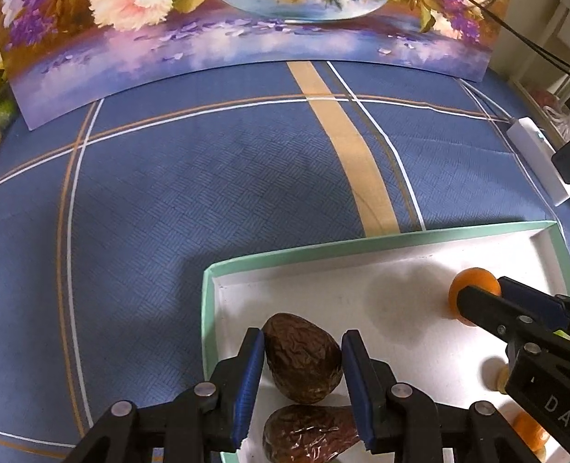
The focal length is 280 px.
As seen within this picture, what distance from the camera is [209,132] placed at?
197 mm

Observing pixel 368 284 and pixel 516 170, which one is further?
pixel 516 170

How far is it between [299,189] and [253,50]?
169mm

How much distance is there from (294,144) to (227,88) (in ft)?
0.306

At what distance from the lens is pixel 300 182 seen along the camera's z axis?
0.180m

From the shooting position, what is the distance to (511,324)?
9.2 cm

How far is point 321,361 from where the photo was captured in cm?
10.5

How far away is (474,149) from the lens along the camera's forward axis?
228 mm

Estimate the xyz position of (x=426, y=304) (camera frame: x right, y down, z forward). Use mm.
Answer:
(88, 44, 155)

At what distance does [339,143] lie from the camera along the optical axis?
19.8 centimetres

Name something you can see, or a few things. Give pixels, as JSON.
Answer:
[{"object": "flower painting", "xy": [248, 7]}]

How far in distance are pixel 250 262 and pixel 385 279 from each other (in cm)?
8.3

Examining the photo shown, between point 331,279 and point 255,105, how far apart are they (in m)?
0.152

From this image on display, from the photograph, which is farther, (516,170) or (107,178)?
(516,170)

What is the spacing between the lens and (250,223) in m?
0.166

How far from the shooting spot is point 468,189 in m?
0.200

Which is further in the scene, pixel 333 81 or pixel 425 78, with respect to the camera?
pixel 425 78

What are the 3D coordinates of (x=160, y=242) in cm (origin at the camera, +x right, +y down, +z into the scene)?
(-7.4, 0.5, 15.7)
